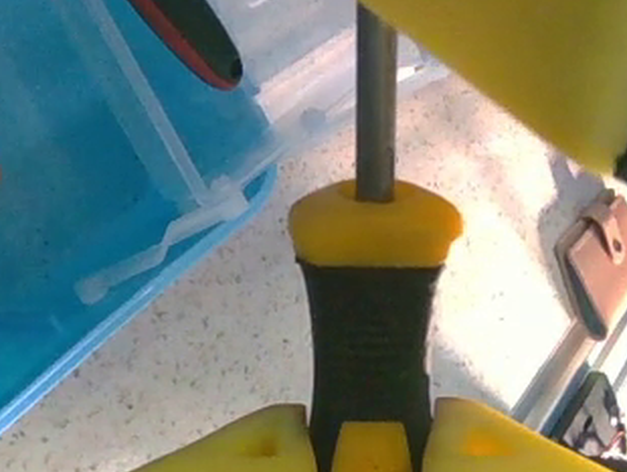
### Give an estimate of the distance between point (209, 394) and the screwdriver seen at (369, 317). Report lengths in centimeters.
Best guess: 28.3 centimeters.

### Please tell me the depth of the screwdriver seen at (369, 317) as seen from the camera. Report lengths in centimeters.
Maybe 7.7 centimeters.

### So how much further back is point (90, 195) than point (298, 442), then in centimeters?
Close to 23.0 centimeters.

### What's the depth to point (176, 167) in centimeters?
23.5 centimeters from the camera.

